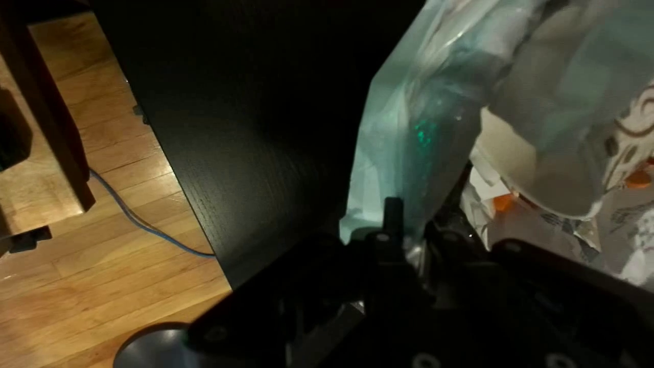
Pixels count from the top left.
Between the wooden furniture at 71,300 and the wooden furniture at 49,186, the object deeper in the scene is the wooden furniture at 71,300.
